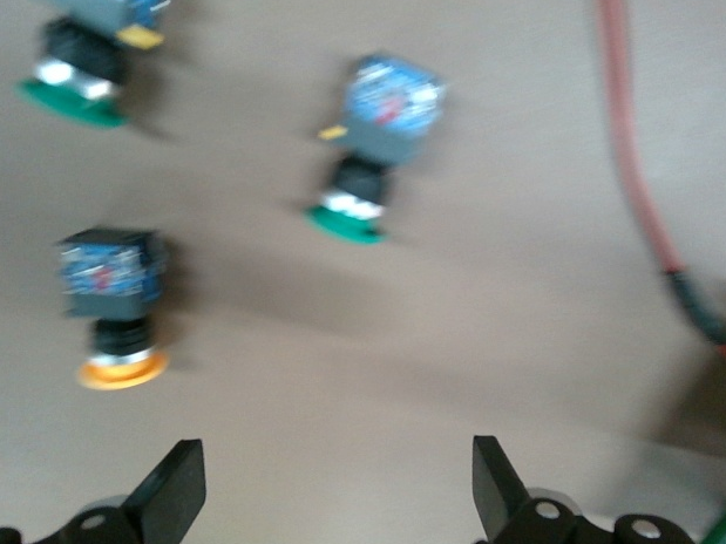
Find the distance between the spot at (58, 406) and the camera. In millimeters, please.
approximately 280 millimeters
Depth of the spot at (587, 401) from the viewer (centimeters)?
approximately 28.1 centimeters
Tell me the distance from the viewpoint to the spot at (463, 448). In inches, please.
approximately 11.6 inches
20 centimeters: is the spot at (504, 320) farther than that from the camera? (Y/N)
Y
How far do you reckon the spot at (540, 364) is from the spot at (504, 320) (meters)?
approximately 0.039 meters
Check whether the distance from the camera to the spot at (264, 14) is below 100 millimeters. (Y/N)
N
